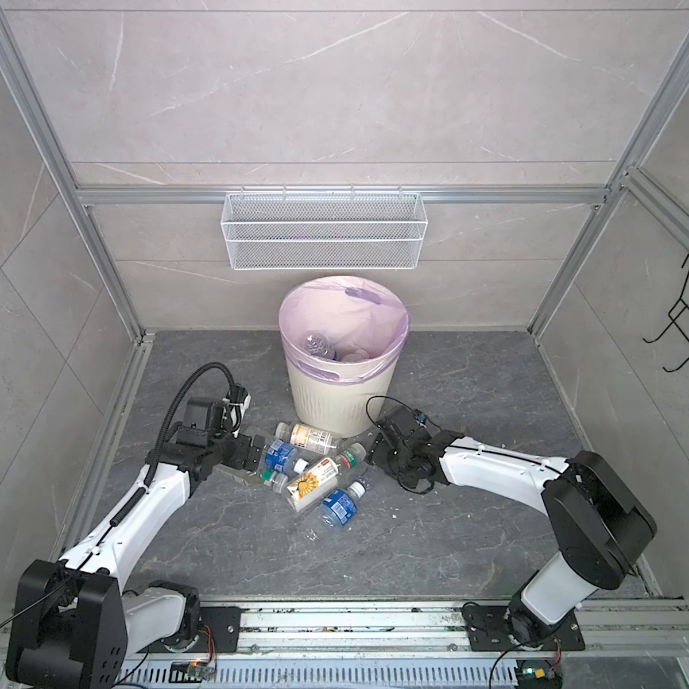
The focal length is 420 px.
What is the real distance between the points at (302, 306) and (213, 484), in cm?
44.3
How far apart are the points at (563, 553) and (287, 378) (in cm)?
60.4
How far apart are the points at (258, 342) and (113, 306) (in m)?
0.404
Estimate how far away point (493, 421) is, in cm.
103.8
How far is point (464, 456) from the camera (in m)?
0.616
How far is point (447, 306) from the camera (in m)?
1.190
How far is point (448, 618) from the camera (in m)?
0.766
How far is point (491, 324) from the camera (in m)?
1.249
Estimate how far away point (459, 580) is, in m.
0.808
